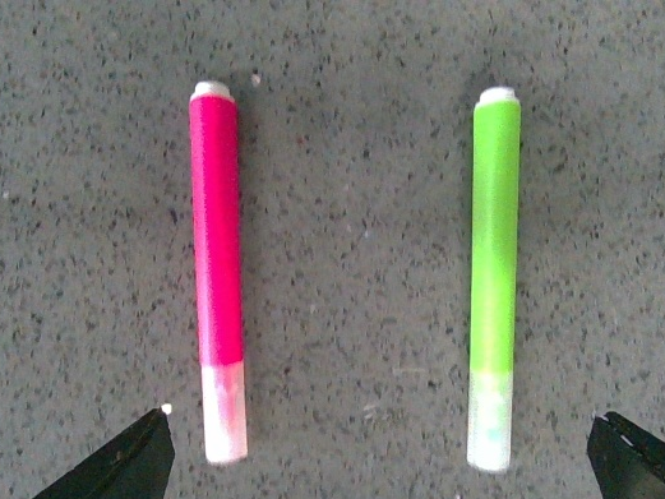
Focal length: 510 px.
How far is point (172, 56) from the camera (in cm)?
18.1
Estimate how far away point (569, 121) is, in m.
0.18
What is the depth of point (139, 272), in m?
0.19
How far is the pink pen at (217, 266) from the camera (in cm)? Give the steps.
True size ≈ 13.0 cm
Edges: (212, 82), (223, 462)
Size in pixels = sqrt((223 - 212)^2 + (462 - 82)^2) = 380 px
Depth = focal length * true size / size in pixels = 510 * 13.0 / 380 = 17.4 cm
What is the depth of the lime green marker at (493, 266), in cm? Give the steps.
True size ≈ 13.0 cm
Edges: (490, 470), (497, 87)
Size in pixels = sqrt((497 - 490)^2 + (470 - 87)^2) = 383 px
Depth = focal length * true size / size in pixels = 510 * 13.0 / 383 = 17.3 cm
